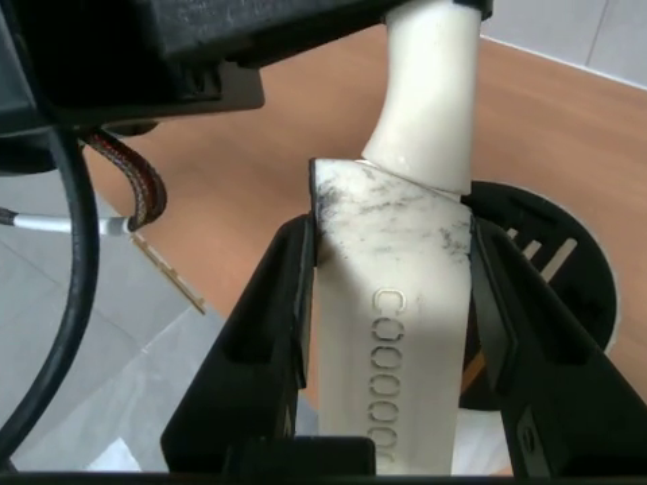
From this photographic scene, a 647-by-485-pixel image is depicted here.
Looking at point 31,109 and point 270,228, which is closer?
point 31,109

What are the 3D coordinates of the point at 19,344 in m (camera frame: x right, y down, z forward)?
(-0.721, 0.243, 1.107)

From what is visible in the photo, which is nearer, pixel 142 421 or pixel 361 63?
pixel 361 63

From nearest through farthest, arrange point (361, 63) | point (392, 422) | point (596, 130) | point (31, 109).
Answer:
point (31, 109) < point (392, 422) < point (596, 130) < point (361, 63)

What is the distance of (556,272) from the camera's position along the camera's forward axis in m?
0.229

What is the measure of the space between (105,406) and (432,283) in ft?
5.078

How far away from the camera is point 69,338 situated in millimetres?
141

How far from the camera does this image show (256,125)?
68.7 centimetres

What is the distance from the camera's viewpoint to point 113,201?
2.102 ft

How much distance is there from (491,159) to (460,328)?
0.464 meters

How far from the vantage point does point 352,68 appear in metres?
0.731

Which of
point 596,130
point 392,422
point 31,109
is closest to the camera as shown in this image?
point 31,109

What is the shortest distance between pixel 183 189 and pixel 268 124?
16.2cm

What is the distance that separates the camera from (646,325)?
38.1 centimetres

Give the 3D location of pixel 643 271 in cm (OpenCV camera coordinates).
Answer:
(31.7, 2.9, 41.0)

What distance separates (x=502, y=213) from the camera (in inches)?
9.95

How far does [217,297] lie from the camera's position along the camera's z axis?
1.653 ft

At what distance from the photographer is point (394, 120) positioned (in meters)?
0.130

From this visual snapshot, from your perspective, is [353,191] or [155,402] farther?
[155,402]

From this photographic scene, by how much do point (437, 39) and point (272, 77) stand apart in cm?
68.4

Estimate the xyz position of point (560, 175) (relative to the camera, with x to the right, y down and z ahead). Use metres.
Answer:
(0.282, -0.080, 0.503)

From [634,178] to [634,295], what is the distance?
0.160 m
